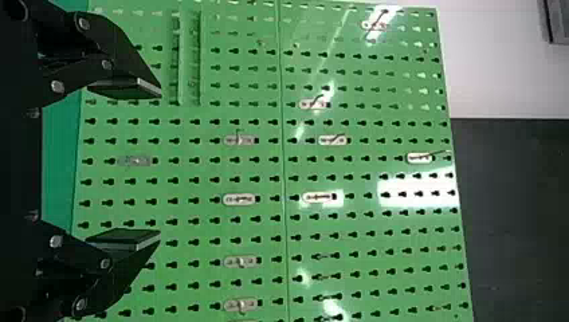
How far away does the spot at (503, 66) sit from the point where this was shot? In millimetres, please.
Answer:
1117 mm
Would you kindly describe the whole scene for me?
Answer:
A large green board covered in rows of dark keyhole-like slots fills most of the view, with several small pale plates attached to it and bright glare in places. Two black gripper jaws reach in from the left. To the right of the board there is a whitish area above and a dark grey area below.
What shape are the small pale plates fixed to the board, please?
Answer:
They are elongated strips with rounded ends.
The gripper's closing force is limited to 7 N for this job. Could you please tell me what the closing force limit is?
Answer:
7 N
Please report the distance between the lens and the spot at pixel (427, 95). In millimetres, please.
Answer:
927 mm
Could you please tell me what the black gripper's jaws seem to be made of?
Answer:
Probably metal or hard plastic
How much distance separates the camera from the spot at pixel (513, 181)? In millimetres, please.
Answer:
990 mm
